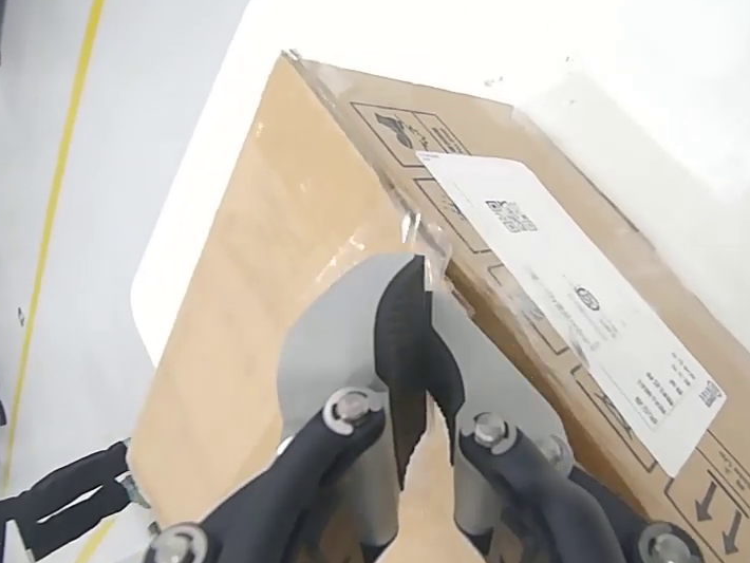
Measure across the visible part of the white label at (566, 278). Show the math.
Actual size ≈ 13.0 cm
Opposite edges: (464, 155), (700, 438)
Size in pixels = sqrt((700 - 464)^2 + (438 - 155)^2) = 368 px
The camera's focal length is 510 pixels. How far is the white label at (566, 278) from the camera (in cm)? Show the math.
Depth = focal length * actual size / size in pixels = 510 * 13.0 / 368 = 18.0 cm
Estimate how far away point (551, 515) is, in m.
0.076
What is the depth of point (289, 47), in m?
0.404
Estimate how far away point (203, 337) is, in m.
0.221
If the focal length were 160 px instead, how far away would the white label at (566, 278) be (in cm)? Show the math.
Depth = focal length * actual size / size in pixels = 160 * 13.0 / 368 = 5.7 cm
